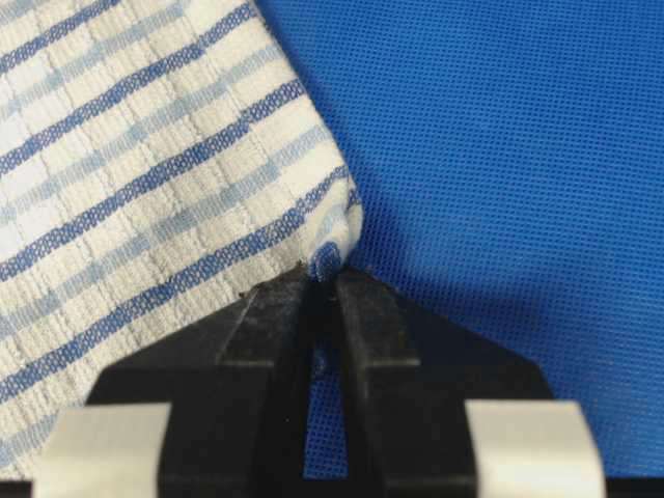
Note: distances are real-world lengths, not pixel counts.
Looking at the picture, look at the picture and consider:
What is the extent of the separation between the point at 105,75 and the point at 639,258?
137 mm

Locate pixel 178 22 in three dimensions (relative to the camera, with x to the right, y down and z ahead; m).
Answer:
(-0.038, -0.060, 0.172)

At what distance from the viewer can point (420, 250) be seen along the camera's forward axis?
162mm

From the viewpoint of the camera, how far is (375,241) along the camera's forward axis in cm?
16.6

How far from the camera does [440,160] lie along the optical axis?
6.52 inches

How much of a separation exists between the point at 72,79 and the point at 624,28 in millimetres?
139

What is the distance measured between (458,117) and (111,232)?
0.304 feet

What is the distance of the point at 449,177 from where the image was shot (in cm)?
16.5

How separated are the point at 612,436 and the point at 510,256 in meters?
0.046

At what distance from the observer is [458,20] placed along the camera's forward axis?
0.172 metres

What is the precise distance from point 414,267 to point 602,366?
4.9 centimetres

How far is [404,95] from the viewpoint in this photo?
169 millimetres

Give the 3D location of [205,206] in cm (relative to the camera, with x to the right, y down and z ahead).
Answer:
(-3.2, -1.3, 17.4)

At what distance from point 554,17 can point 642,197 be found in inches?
2.00

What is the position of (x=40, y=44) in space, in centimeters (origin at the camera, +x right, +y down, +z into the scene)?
(-7.3, -5.5, 17.2)

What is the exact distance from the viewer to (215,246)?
17.3cm

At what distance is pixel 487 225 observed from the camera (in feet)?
0.532

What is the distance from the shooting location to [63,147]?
0.574 ft
